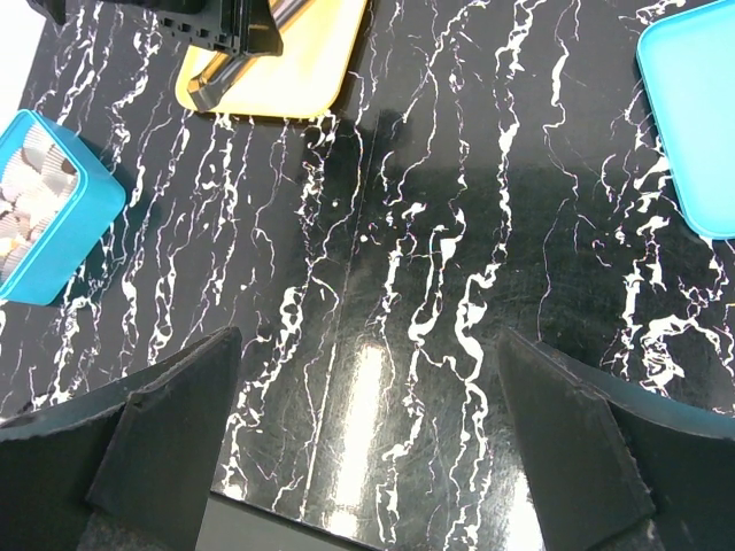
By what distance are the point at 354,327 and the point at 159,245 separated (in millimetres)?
263

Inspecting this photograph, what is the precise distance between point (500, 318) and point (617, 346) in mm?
87

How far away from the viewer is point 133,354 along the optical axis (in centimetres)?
49.1

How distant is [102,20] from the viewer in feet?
2.090

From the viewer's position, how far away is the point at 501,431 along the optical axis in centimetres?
34.6

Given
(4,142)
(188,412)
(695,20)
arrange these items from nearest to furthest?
(188,412), (695,20), (4,142)

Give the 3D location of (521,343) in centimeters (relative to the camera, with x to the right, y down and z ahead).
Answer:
(4.2, 1.8, 12.5)

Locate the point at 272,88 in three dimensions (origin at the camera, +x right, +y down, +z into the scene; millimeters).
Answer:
(-110, -211, 494)

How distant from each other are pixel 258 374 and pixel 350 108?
11.03 inches

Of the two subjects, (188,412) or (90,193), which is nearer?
(188,412)

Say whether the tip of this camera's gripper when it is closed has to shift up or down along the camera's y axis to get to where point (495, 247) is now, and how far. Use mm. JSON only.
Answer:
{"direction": "up", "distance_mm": 47}

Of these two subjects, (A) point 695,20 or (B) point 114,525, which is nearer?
(B) point 114,525

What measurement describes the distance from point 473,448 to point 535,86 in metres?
0.312

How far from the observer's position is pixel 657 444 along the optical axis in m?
0.065

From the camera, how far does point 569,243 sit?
356mm

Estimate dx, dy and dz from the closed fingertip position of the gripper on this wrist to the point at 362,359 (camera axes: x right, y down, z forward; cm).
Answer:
(-0.7, 5.1, 24.8)

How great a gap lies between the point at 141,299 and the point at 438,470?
368mm

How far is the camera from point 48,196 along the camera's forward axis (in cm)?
55.7

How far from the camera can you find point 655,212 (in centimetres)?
33.9

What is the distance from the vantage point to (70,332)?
53.2 cm

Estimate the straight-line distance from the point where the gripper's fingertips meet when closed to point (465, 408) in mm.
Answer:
238

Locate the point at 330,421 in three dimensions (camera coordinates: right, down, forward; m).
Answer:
(-0.037, 0.125, 0.396)

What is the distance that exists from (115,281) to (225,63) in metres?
0.290

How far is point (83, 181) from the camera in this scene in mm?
493

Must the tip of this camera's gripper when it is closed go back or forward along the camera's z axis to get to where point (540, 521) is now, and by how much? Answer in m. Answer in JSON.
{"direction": "back", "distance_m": 0.036}

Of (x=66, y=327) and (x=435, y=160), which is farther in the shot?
(x=66, y=327)

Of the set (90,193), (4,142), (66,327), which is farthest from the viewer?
(4,142)
